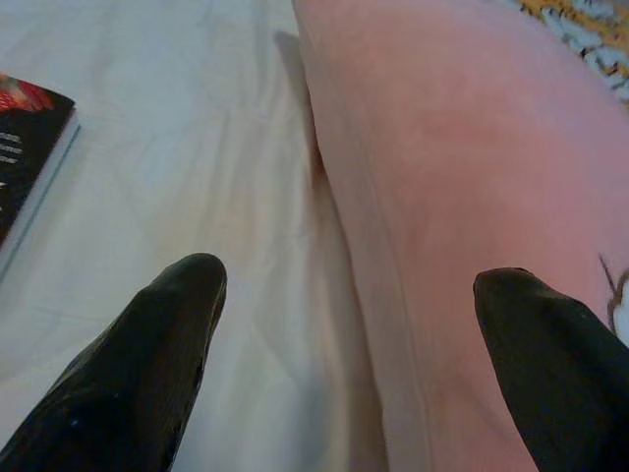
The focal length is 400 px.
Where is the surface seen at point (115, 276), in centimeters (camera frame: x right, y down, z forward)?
(-9.9, 2.0, 19.8)

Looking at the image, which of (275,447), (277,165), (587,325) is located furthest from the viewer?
(277,165)

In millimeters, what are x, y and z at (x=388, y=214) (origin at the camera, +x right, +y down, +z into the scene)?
(35, -11, 194)

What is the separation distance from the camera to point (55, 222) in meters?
0.199

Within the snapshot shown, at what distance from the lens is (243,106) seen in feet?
0.962

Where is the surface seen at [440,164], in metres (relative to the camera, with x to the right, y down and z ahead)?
(0.057, -0.033, 0.183)

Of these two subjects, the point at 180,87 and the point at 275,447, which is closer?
the point at 275,447

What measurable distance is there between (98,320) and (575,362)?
18.9 centimetres

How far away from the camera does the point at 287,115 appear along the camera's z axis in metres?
0.306

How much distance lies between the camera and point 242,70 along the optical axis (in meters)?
0.313

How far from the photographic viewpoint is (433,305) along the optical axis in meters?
0.160

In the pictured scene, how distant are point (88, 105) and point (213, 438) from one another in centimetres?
20.2

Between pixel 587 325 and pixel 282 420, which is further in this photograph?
pixel 282 420

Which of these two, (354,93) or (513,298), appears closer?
(513,298)

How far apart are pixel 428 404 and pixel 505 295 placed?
0.081m

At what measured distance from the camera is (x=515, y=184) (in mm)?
168

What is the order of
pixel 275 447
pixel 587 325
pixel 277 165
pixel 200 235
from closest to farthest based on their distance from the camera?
pixel 587 325
pixel 275 447
pixel 200 235
pixel 277 165

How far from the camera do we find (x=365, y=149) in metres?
0.218

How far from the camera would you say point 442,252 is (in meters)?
0.166

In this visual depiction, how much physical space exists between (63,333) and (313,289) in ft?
0.419

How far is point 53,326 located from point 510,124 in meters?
0.228

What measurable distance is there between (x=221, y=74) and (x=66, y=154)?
0.431 feet

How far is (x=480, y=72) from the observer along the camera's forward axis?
8.28 inches
